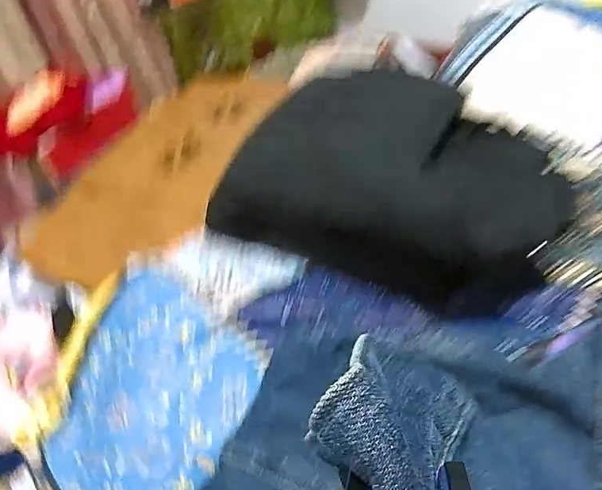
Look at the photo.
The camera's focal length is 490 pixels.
> How far is pixel x=217, y=229 away from pixel x=240, y=387?
[A] 4.2 cm
[B] 8.7 cm
[C] 18.0 cm
[D] 2.0 cm
C
> Give the depth of pixel x=185, y=79 relative to the camera.
[A] 789.9 cm
[B] 366.0 cm
[C] 169.6 cm
C
> Which of the two, pixel x=128, y=145 or pixel x=240, y=387, is further from the camera?
[A] pixel x=240, y=387
[B] pixel x=128, y=145
B
> Camera distance of pixel x=217, y=229?
[A] 82.6 cm
[B] 146.2 cm
[C] 258.8 cm
[D] 46.7 cm
D
